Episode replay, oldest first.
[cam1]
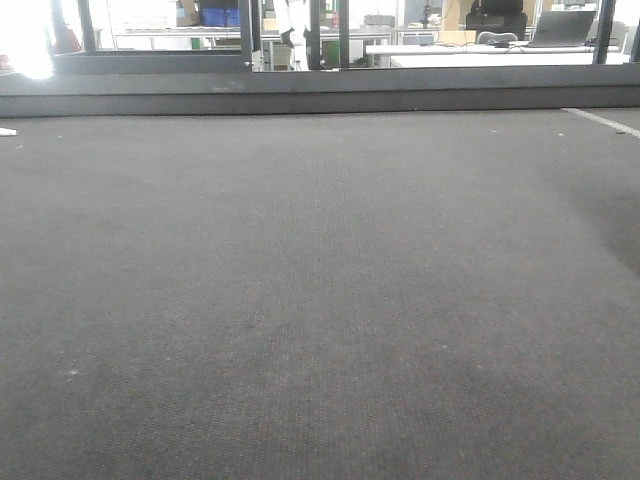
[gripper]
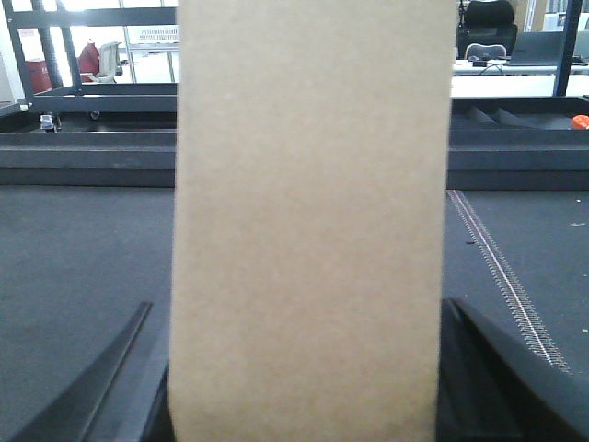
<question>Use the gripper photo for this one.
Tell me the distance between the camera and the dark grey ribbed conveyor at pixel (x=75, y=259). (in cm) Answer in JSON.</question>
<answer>{"result_cm": 67}</answer>
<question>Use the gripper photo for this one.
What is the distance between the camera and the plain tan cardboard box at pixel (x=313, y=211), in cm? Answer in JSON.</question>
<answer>{"result_cm": 8}</answer>
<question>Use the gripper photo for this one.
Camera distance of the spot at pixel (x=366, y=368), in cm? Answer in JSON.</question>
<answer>{"result_cm": 8}</answer>
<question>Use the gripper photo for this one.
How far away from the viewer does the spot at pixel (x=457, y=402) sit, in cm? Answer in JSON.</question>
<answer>{"result_cm": 8}</answer>
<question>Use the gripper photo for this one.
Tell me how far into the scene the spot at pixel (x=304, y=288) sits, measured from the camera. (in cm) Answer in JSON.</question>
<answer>{"result_cm": 8}</answer>
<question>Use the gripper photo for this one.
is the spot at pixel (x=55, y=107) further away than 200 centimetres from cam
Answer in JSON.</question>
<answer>{"result": false}</answer>
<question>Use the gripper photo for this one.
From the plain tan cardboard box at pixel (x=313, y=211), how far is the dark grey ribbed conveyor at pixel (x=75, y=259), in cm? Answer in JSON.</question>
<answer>{"result_cm": 68}</answer>
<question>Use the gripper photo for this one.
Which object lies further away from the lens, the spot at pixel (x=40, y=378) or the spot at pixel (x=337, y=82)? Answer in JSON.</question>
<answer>{"result": "spot at pixel (x=40, y=378)"}</answer>
